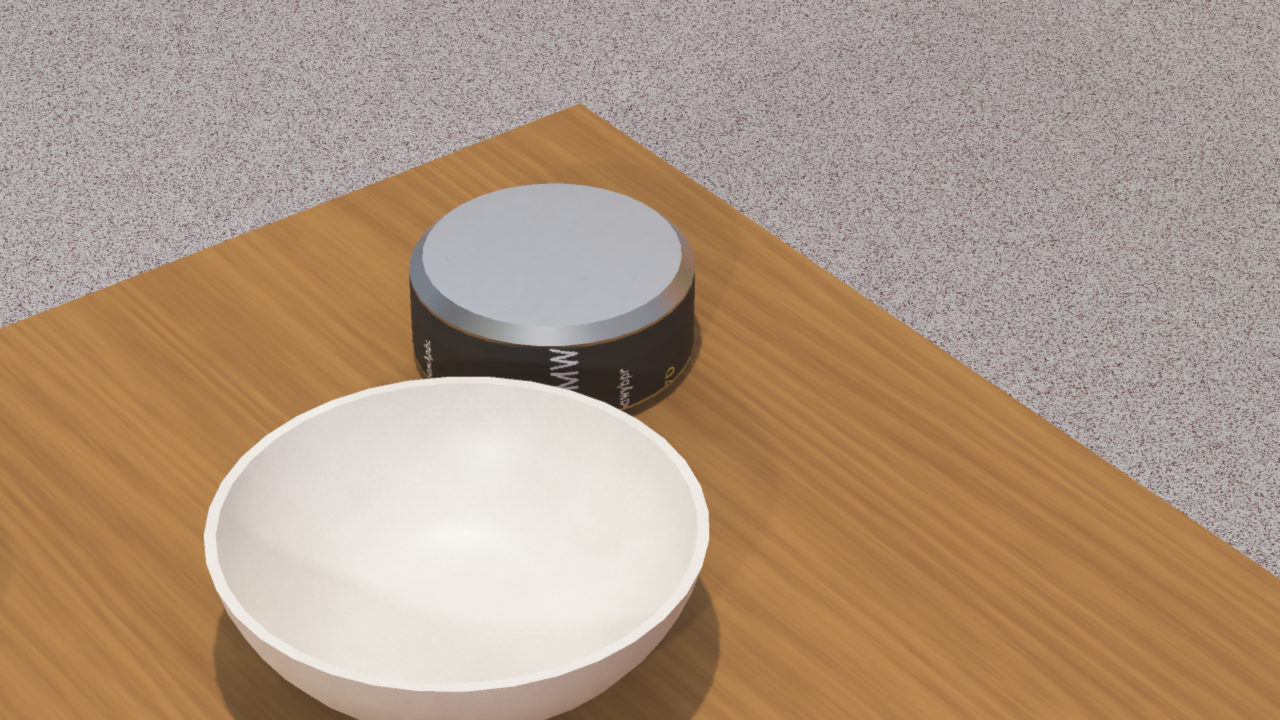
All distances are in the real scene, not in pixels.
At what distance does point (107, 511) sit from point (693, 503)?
17.6 centimetres

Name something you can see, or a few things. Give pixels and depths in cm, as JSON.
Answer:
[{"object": "can", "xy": [555, 293], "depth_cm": 90.8}]

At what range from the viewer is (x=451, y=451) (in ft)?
2.834

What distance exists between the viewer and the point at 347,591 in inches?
33.21

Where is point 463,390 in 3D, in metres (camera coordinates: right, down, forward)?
(-0.049, 0.008, 0.860)

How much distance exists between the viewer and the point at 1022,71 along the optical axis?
230.6 cm

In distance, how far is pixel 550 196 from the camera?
950mm

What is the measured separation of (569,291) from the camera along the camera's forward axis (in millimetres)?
908

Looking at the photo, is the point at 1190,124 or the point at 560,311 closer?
the point at 560,311

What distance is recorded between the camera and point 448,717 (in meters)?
0.766

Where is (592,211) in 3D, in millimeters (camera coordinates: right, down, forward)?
(-14, -45, 944)

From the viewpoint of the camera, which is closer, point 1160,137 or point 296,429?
point 296,429

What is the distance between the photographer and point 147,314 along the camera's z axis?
96.0 cm

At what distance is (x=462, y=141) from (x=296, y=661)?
1.475 meters

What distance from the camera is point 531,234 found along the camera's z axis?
3.061 feet

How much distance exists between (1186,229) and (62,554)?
1383mm

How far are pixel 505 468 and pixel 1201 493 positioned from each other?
1098 mm
